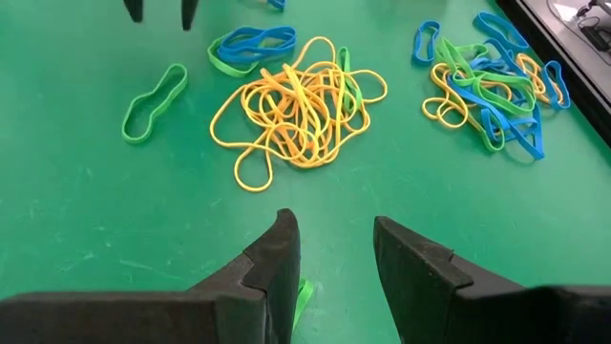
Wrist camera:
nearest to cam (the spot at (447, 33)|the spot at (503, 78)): the spot at (503, 78)
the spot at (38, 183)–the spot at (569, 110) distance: 0.486 m
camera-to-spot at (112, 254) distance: 0.179 m
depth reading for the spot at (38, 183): 0.191 m
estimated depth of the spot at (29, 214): 0.181 m
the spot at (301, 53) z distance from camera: 0.297 m
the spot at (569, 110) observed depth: 0.339 m
